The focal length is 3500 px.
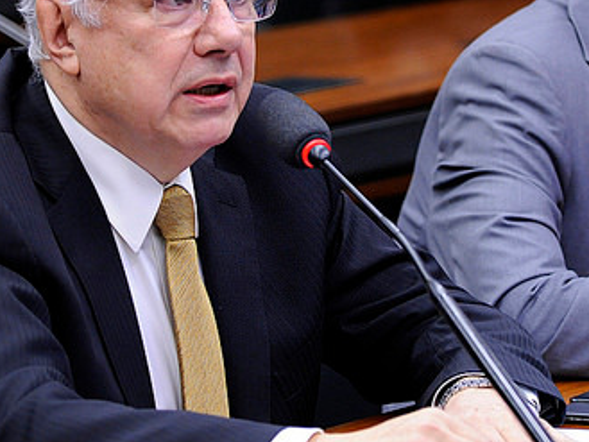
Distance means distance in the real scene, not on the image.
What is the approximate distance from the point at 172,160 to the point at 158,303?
16 cm

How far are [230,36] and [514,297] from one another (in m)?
0.71

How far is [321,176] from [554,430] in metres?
0.60

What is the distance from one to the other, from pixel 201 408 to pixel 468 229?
78cm

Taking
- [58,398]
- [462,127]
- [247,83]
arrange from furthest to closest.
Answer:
[462,127]
[247,83]
[58,398]

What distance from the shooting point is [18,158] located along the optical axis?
3568mm

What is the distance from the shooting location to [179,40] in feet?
11.9

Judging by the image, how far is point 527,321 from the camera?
13.6 feet

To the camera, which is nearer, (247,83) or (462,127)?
(247,83)

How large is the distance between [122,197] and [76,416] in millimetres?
610

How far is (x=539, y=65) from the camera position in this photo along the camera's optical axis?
458cm

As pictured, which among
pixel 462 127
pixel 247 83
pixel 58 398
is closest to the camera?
pixel 58 398

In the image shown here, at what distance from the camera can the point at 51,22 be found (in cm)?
368

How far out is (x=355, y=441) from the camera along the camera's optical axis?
3082mm

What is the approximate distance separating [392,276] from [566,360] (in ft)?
0.74

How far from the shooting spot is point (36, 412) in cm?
309

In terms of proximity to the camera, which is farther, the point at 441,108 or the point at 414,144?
the point at 414,144

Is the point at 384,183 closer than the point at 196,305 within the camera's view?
No

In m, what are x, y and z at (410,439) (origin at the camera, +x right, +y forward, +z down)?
(0.10, 3.02, 0.19)

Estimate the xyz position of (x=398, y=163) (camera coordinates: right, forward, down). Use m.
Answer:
(0.19, 6.25, -0.10)

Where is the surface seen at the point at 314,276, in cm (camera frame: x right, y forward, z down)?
(2, 390, 6)

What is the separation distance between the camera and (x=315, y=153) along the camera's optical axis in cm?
344

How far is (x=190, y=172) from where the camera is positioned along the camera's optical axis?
12.7ft
